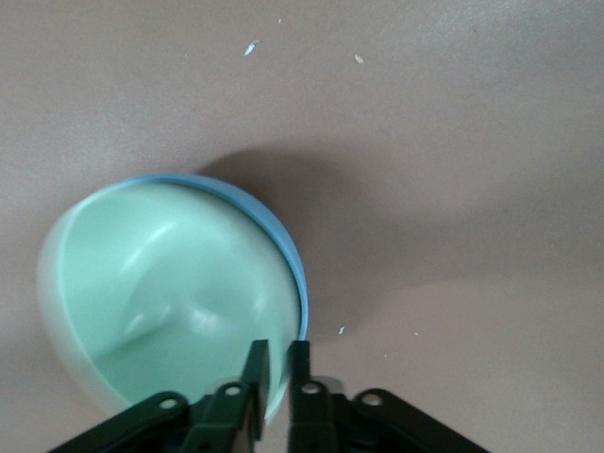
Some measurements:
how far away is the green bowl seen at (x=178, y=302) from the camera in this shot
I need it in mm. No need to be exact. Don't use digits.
Two hundred three millimetres

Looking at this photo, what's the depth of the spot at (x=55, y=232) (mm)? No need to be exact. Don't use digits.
Two hundred fifty-nine millimetres

